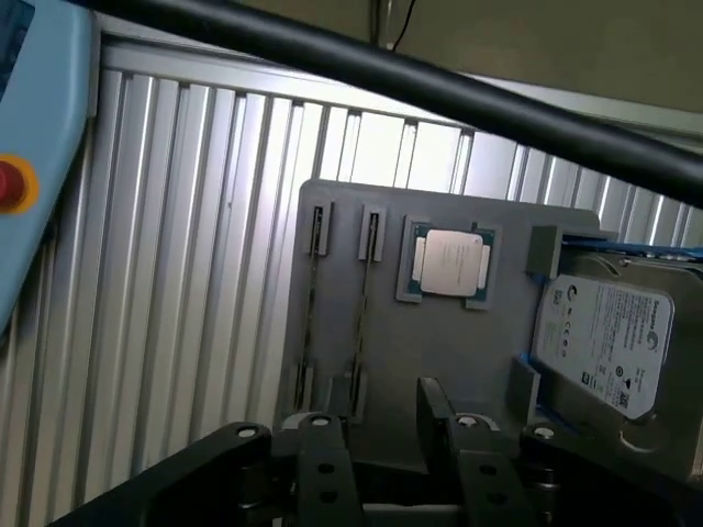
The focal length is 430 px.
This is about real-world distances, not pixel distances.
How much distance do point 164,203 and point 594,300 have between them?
0.926ft

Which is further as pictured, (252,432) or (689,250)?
(689,250)

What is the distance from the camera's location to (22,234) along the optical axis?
0.273 m

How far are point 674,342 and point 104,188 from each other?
346mm

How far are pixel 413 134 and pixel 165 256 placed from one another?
0.646 ft

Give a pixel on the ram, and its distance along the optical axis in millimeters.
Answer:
(314, 318), 303 millimeters

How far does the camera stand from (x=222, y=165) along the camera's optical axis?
305 millimetres

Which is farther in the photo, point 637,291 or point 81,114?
point 81,114

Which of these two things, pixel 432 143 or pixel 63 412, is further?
pixel 63 412

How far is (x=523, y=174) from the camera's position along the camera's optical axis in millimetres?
301

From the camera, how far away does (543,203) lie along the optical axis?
302 millimetres

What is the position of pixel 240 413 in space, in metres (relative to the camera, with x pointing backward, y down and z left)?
(-0.319, 0.107, 0.082)

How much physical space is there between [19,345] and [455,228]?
1.078ft

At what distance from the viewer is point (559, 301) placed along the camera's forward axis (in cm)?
26.6

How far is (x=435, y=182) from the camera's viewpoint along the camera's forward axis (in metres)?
0.301

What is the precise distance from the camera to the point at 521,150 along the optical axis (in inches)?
11.81

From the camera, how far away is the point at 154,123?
30.3cm

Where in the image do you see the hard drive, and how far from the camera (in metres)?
(604, 342), 0.218 metres

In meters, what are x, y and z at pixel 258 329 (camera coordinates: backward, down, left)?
(-0.313, 0.044, 0.067)

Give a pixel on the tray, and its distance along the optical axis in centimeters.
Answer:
(439, 351), 30.3 centimeters

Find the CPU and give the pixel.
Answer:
[447,262]
